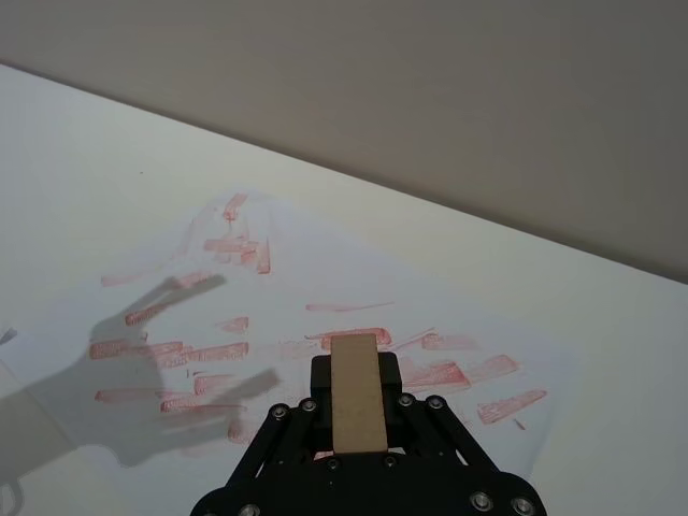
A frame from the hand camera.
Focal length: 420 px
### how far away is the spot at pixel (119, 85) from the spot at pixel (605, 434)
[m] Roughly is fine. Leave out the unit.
0.54

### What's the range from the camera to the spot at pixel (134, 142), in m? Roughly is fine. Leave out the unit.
0.42

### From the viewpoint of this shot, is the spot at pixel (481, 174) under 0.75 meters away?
yes

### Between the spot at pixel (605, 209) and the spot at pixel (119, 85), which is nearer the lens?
spot at pixel (605, 209)

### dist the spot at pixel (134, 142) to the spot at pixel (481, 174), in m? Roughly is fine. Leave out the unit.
0.33

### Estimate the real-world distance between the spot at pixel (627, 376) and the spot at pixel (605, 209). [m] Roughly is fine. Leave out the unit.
0.11

